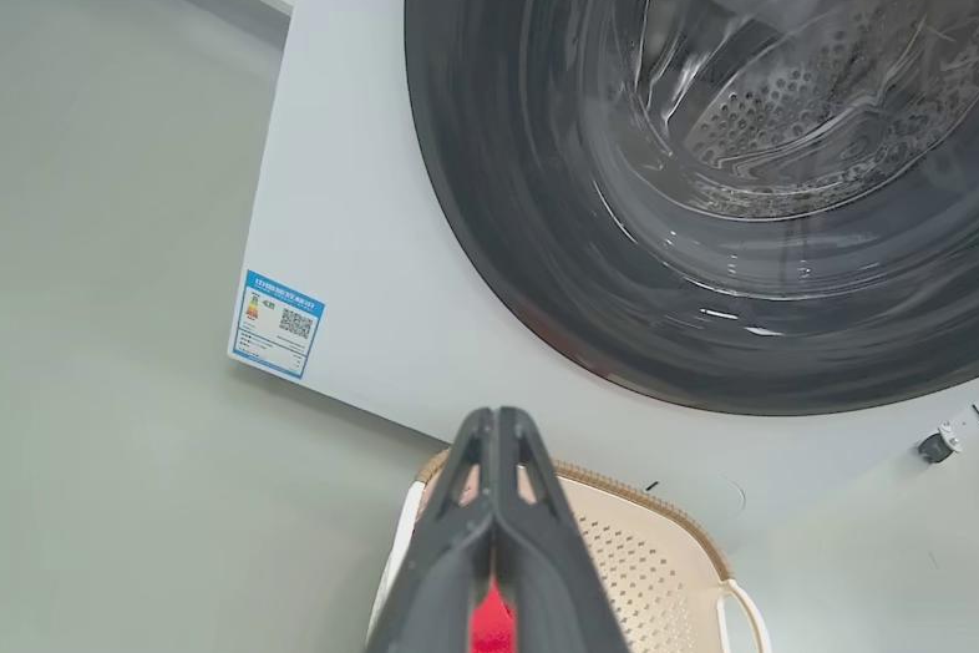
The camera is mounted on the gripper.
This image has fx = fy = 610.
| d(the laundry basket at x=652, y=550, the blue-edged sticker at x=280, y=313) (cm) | 39.3 |
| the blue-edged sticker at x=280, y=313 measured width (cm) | 6.9 |
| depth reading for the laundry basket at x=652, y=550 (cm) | 54.8 |
